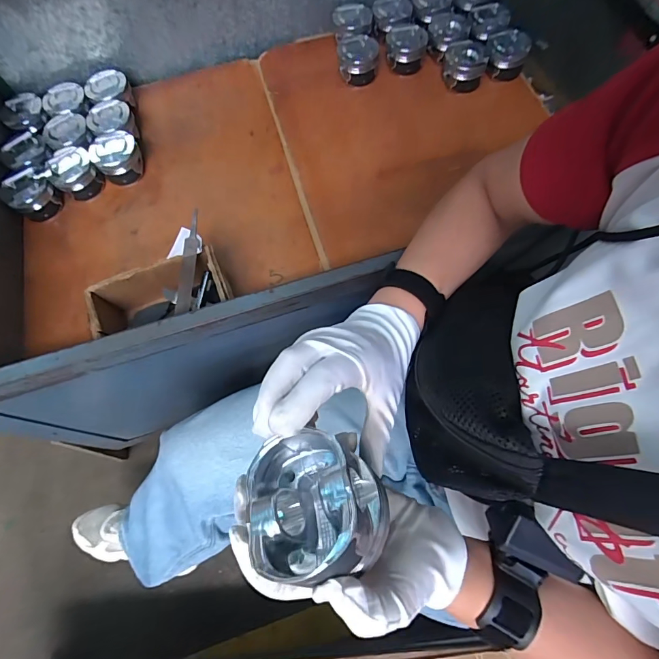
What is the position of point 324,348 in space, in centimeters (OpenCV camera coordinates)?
(-0.4, 1.3, 27.8)

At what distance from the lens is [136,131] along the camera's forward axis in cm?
79.7

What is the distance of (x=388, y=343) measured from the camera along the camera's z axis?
12.47 inches

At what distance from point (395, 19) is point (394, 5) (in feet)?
0.127

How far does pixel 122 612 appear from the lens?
35.47 inches

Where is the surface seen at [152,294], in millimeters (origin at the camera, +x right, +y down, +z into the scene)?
(-280, -55, 635)

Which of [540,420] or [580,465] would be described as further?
[540,420]

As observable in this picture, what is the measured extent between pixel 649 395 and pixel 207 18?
0.957m

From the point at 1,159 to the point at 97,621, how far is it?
97.9 cm

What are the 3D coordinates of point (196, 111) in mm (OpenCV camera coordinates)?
(-271, -444, 820)

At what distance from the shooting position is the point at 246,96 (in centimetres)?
81.4

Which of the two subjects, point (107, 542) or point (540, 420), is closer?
point (540, 420)

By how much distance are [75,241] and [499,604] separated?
2.674 feet

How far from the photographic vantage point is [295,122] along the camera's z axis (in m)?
0.789

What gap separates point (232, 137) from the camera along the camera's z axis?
30.34 inches

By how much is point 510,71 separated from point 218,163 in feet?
1.955

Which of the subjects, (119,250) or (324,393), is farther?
(119,250)

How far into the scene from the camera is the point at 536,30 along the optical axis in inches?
56.26

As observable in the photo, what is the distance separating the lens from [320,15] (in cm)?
86.1

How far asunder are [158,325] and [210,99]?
618 millimetres

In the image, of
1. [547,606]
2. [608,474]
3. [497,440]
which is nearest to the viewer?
[608,474]

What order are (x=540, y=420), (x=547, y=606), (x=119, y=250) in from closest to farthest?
(x=540, y=420) < (x=547, y=606) < (x=119, y=250)

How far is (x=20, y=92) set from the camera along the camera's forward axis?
79.6cm
